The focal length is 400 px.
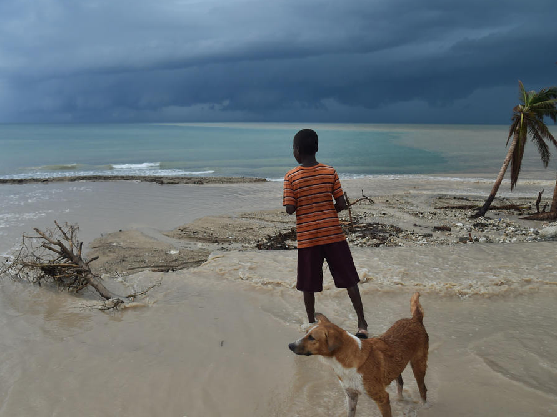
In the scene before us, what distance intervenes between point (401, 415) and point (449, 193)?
59.8 feet

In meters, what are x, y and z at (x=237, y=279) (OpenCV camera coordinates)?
(-0.67, 1.14, 6.48)

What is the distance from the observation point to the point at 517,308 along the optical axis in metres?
5.30

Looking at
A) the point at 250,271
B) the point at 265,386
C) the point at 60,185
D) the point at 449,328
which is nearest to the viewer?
the point at 265,386

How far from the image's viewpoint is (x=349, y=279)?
167 inches

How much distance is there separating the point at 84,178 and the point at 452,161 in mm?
35034

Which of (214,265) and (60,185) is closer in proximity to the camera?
(214,265)

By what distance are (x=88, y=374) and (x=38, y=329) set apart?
148cm

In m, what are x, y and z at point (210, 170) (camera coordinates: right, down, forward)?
(-5.75, -3.24, 33.97)

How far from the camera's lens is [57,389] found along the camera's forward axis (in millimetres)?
3726

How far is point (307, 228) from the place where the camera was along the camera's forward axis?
13.4 feet

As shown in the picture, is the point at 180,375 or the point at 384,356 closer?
the point at 384,356

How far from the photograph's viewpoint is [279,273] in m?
6.64

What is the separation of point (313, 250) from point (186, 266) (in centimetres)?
450

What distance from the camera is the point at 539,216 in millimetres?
13469

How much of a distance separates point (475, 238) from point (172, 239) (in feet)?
25.0

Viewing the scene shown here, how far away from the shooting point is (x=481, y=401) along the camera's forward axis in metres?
3.44

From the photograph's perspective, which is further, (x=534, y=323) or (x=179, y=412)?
(x=534, y=323)

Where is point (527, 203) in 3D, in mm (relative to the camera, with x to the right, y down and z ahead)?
(10286, -216, 17041)

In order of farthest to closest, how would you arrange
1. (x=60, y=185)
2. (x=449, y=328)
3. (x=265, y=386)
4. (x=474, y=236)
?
(x=60, y=185) > (x=474, y=236) > (x=449, y=328) > (x=265, y=386)

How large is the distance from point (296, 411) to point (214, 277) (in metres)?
3.46

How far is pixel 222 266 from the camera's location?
699 cm

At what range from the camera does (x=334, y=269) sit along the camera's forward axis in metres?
4.24
